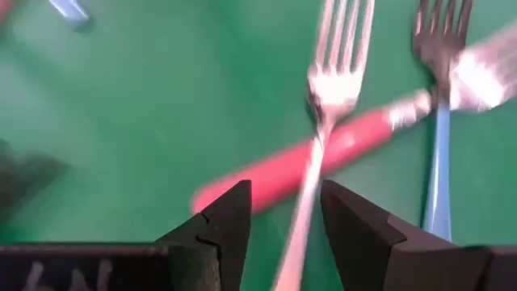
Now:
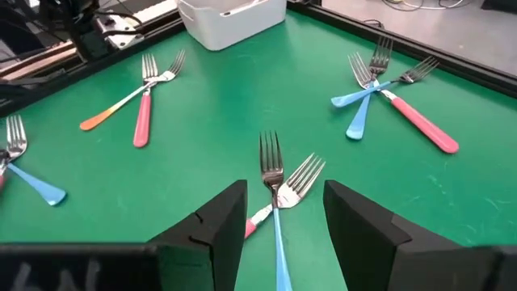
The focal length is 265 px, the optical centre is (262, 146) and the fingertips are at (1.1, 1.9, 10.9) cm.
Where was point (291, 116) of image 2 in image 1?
out of view
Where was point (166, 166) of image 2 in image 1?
out of view
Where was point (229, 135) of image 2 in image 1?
out of view
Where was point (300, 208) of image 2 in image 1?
[504, 112]
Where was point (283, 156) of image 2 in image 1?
[470, 15]
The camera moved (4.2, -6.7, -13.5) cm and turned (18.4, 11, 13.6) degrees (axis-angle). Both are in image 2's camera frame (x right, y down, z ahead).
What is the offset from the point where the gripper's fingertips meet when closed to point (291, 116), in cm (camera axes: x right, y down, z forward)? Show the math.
Same point in image 1: out of view, so can't triangulate
Depth by eye ≈ 36.4 cm
Right of the camera = (x - centre x) * depth / focal length = (291 - 262) * 36.4 / 265 = 4.0 cm
Down from the camera = (y - centre y) * depth / focal length = (116 - 146) * 36.4 / 265 = -4.1 cm
Offset = (right, down, depth) - fingertips = (4.0, -4.1, 36.4) - (1.1, 1.9, 10.9) = (2.9, -6.0, 25.5) cm
Between the fingers? no
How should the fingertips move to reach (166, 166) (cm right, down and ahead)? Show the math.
Same point in image 1: out of view, so can't triangulate
Depth by eye ≈ 33.3 cm
Right of the camera = (x - centre x) * depth / focal length = (166 - 262) * 33.3 / 265 = -12.1 cm
Down from the camera = (y - centre y) * depth / focal length = (166 - 146) * 33.3 / 265 = 2.5 cm
Offset = (right, down, depth) - fingertips = (-12.1, 2.5, 33.3) - (1.1, 1.9, 10.9) = (-13.2, 0.6, 22.4) cm
Between the fingers? no
